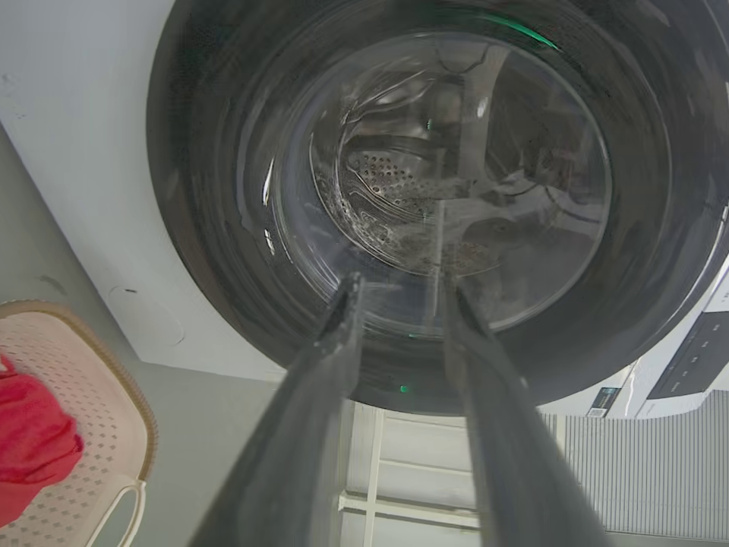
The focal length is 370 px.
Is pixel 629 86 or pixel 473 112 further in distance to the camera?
pixel 473 112

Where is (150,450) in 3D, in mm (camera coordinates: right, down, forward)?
(-267, 223, 503)

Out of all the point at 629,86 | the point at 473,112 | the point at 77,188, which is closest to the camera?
the point at 629,86

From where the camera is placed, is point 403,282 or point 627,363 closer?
point 627,363

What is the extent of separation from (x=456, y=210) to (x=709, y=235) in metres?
0.225

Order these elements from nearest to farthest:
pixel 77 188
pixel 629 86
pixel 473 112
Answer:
1. pixel 629 86
2. pixel 473 112
3. pixel 77 188

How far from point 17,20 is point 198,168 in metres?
0.224

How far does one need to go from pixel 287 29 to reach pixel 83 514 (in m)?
0.579

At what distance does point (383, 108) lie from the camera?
352 mm

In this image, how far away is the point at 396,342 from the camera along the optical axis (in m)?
0.445

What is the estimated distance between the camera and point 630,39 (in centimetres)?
21.9

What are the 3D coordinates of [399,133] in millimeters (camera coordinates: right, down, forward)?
(35, -141, 369)

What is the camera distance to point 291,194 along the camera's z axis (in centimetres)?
38.8

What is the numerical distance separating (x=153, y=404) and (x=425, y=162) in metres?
0.622

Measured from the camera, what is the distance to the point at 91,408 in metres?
0.478

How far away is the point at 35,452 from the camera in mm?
456

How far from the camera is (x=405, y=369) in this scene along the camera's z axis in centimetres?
43.5

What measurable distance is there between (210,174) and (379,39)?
189 millimetres

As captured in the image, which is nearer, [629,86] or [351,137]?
[629,86]

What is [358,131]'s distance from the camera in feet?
1.230

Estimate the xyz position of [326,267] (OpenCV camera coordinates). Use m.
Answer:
(-0.041, -0.007, 0.433)

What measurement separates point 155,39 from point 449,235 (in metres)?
0.330

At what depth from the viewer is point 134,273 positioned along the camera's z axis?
1.676 ft
